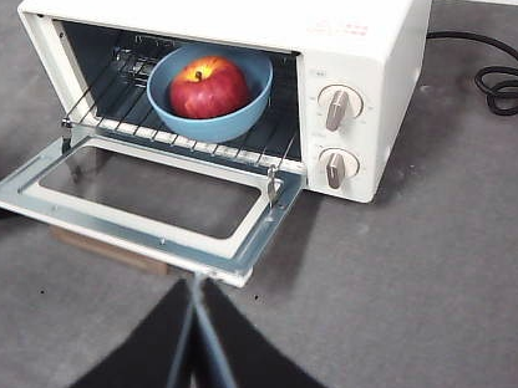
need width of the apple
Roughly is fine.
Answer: ~3 inches.
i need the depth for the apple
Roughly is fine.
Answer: ~21 inches.
